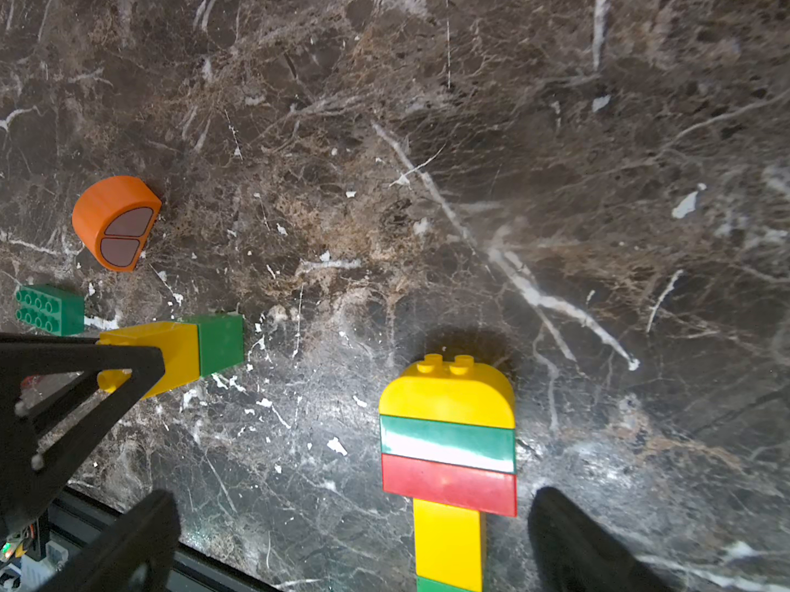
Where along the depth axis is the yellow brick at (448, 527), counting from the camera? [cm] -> Maybe 17.8 cm.
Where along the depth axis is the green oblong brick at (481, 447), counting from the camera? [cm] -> Maybe 16.7 cm.
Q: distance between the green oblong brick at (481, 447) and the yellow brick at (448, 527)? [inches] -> They're about 1.7 in apart.
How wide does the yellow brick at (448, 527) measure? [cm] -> Approximately 3.3 cm.
